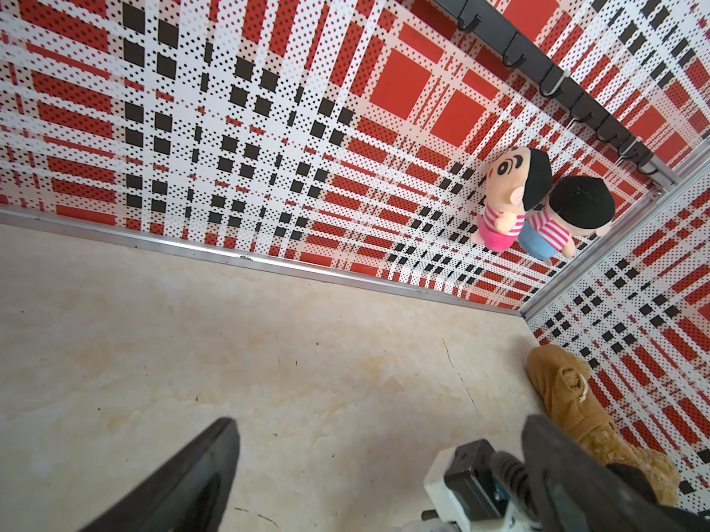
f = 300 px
depth of the point at <150, 82> 38.2 centimetres.
How far are the point at <254, 219> and the point at <600, 313> from each other? 85.3 centimetres.
How far back from the lens is the point at <301, 242>? 61.4 centimetres.
